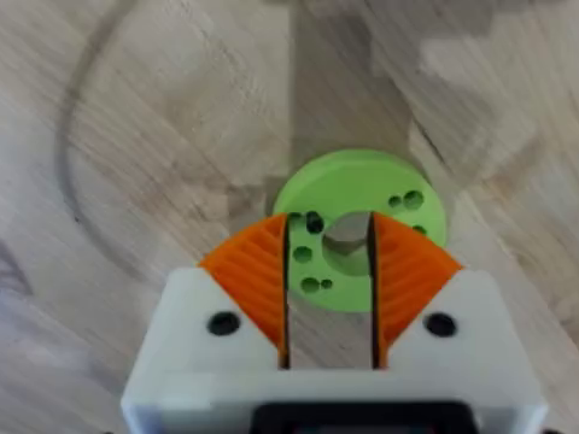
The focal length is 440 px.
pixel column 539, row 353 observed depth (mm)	278
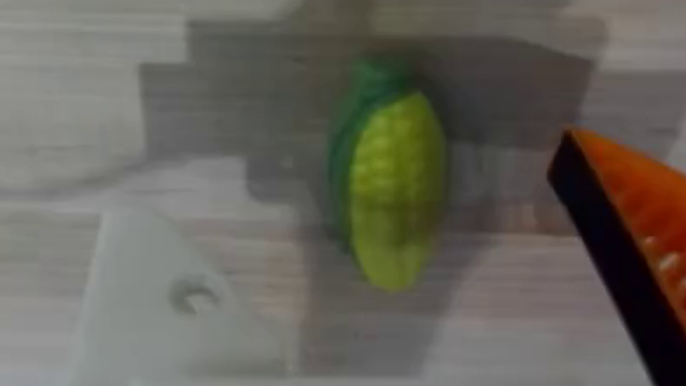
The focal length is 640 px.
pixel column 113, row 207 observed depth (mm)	217
